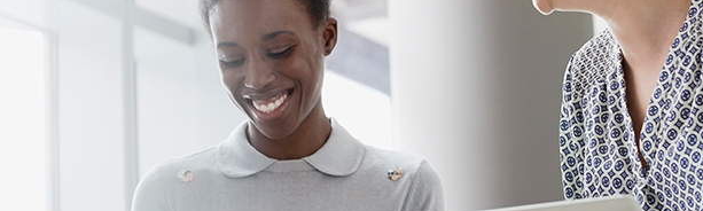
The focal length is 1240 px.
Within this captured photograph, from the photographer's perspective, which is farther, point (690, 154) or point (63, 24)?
point (63, 24)

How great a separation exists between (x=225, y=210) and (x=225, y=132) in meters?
0.91

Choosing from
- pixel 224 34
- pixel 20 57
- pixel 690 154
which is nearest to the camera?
pixel 690 154

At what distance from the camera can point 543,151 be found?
8.20 ft

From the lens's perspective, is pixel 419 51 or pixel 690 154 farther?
pixel 419 51

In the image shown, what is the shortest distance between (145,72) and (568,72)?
1.19 meters

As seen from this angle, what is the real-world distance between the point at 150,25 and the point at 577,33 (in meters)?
0.88

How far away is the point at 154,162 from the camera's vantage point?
2526 mm

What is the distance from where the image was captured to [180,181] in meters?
1.67

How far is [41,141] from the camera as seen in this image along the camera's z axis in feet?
7.60

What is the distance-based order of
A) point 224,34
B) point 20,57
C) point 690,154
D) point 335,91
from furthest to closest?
point 335,91, point 20,57, point 224,34, point 690,154

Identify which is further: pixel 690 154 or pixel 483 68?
pixel 483 68

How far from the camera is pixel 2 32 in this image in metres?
2.19

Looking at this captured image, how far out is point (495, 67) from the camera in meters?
2.50

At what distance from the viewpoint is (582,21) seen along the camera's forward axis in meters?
2.58

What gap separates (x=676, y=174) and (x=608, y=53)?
8.9 inches

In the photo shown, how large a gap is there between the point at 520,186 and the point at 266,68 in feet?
3.29

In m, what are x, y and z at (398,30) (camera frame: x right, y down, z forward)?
(0.10, -0.16, 2.65)

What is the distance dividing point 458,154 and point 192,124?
542mm

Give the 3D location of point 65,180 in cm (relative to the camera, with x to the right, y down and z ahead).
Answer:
(-53, 14, 237)

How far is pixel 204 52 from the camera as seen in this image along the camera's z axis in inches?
103

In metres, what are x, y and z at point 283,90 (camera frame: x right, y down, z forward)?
(-0.09, -0.02, 1.62)

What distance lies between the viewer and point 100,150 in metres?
2.44
